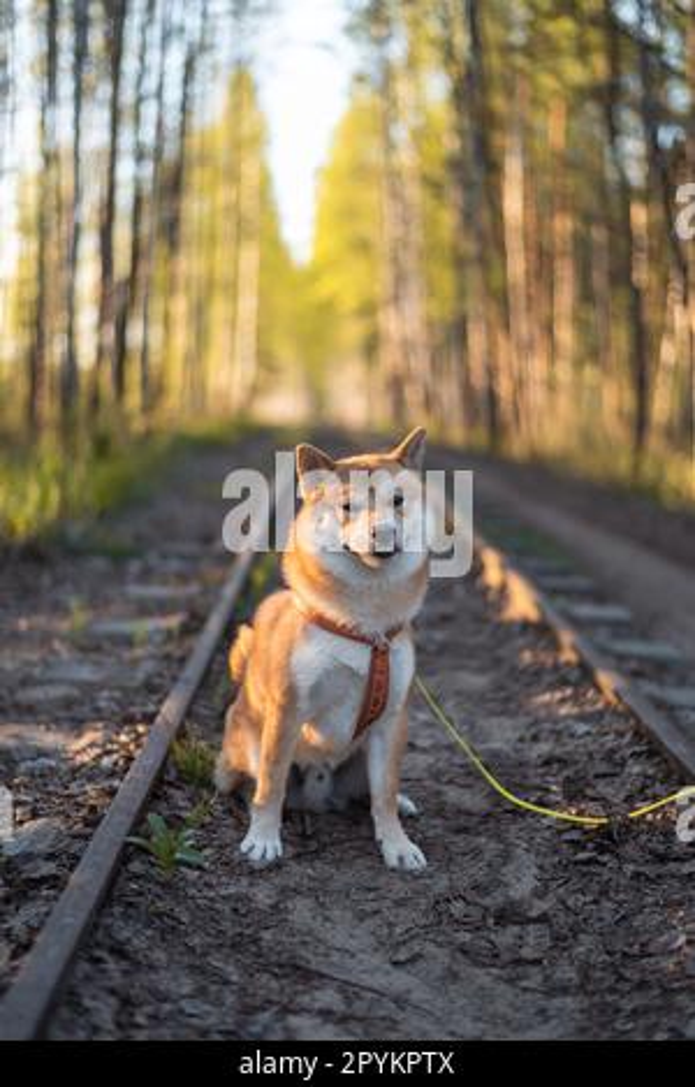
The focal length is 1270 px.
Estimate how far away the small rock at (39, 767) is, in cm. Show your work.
Edges: (17, 772), (56, 761)
Real size ≈ 17.0 cm
Size in the image = √((56 - 17)² + (772 - 761)²) = 41 px
Depth = focal length × real size / size in the image = 1270 × 17.0 / 41 = 526.6 cm
